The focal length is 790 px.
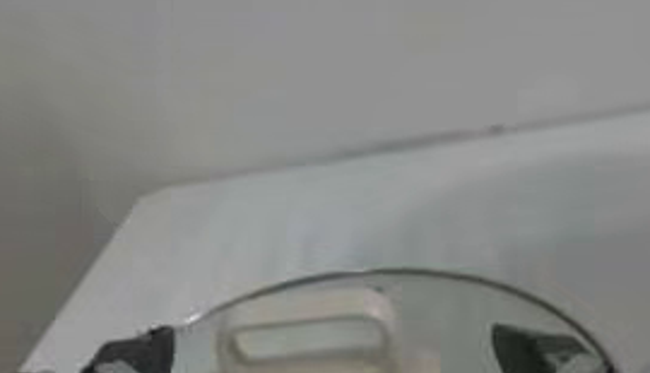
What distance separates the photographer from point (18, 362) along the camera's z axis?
866mm

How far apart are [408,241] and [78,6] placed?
0.380 meters

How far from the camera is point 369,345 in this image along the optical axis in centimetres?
36.8

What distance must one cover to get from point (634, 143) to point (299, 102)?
286 millimetres

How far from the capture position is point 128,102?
73.9cm

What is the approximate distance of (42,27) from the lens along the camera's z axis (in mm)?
718

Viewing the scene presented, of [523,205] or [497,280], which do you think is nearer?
[497,280]

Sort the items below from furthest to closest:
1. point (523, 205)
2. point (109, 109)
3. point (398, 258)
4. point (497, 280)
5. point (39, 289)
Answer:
point (39, 289) > point (109, 109) > point (523, 205) > point (398, 258) > point (497, 280)

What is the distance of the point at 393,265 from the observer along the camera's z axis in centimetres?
52.7

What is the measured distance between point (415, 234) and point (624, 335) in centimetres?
17.8

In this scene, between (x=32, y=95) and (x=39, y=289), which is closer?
(x=32, y=95)

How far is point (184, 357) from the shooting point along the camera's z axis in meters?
0.467

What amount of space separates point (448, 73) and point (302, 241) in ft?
0.737

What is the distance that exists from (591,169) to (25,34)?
51.1 cm

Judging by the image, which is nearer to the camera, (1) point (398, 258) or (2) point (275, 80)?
(1) point (398, 258)

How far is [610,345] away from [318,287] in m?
0.182

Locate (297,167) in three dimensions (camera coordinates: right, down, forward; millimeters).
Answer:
(-26, -18, 734)

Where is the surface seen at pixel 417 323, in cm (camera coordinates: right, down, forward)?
(5.2, 7.7, 45.5)

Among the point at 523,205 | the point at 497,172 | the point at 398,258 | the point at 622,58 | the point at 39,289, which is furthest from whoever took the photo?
the point at 39,289

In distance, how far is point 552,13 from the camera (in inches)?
26.66

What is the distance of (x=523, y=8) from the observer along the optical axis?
2.222 feet

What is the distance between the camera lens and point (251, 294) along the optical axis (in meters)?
0.523

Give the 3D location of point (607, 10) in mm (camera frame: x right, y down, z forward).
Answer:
(239, -149, 673)
